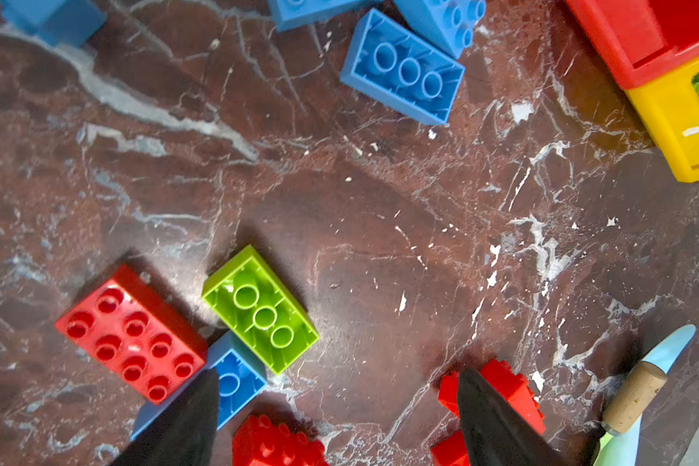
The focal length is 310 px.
Query: Is the small lime green lego near (245, 293) currently positioned right of the claw? Write 1 for yes and 0 for no.
Result: 0
Query: From the camera's view, is my hand to the right of the blue lego near (397, 70)? Write 1 for yes and 0 for no.
Result: 0
Query: Does a forward translation of 33 mm carry the gripper's fingertips past the point level with the studded red lego near (133, 333)? Write 1 for yes and 0 for no.
Result: 0
Query: Which sideways direction is toward the studded red lego near (133, 333) for the gripper, left or right?
Result: left
